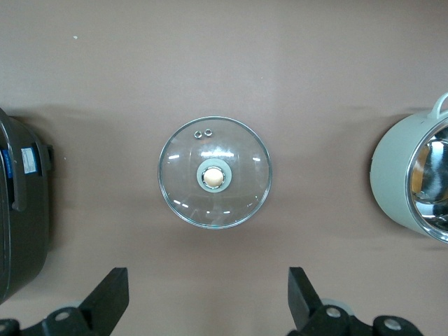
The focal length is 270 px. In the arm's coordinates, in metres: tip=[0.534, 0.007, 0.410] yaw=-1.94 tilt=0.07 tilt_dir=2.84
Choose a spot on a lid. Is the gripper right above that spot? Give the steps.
Lid: at (215, 169)
Going straight down, the gripper lands at: (219, 174)
Gap right in the picture: about -0.009 m
Gap up in the picture: about 0.007 m
Picture right, in the arm's axes = (cos(yaw), sin(yaw)) = (cos(-1.94), sin(-1.94)) = (-0.361, -0.933)
Picture up, in the arm's axes = (-sin(yaw), cos(yaw)) = (0.933, -0.361)
Move = gap right * picture right + gap up * picture up = -0.009 * (-0.361, -0.933) + 0.007 * (0.933, -0.361) = (0.010, 0.006) m
Goal = tip + move = (0.534, 0.007) + (0.010, 0.006) = (0.544, 0.013) m
Distance to move = sqrt(0.010^2 + 0.006^2) = 0.012 m
Lined up (within 0.02 m)? 0.012 < 0.02, so yes
